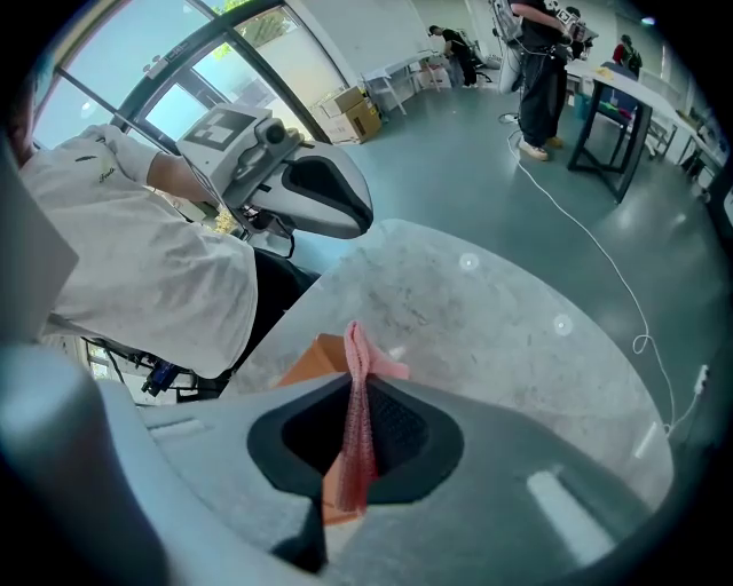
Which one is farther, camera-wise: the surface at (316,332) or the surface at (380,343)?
the surface at (316,332)
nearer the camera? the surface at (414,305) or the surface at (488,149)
the surface at (414,305)
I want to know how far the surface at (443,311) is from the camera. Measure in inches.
6.8 inches
